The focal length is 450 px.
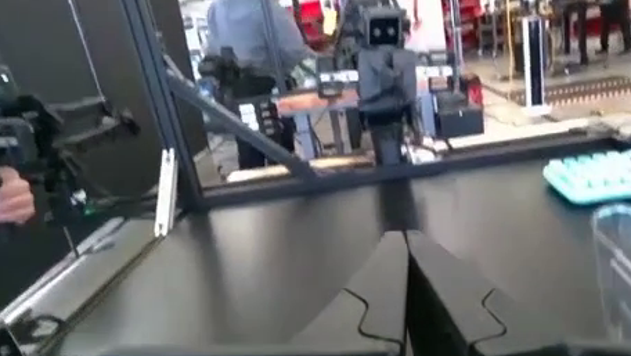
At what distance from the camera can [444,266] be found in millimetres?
81

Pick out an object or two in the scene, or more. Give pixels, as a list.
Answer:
- person (259, 31)

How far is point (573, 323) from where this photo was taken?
330 millimetres

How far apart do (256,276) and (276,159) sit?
0.292 m

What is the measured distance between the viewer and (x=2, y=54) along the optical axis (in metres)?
2.673

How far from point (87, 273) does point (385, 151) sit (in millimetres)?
466

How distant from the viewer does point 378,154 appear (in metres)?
0.754

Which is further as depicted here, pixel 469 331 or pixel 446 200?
pixel 446 200

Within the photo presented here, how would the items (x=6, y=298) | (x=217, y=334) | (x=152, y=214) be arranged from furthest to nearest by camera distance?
(x=6, y=298), (x=152, y=214), (x=217, y=334)

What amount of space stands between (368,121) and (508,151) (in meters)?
0.236

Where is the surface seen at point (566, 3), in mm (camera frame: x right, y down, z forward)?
(2608, -1815, 4445)

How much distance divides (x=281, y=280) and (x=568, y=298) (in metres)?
0.287

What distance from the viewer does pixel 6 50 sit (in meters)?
2.712

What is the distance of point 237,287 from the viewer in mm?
505

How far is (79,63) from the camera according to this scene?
331.6 cm

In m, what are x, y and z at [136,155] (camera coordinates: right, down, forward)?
(-1.476, -0.183, 3.911)

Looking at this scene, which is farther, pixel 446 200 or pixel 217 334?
pixel 446 200

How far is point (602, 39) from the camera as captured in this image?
4.454m
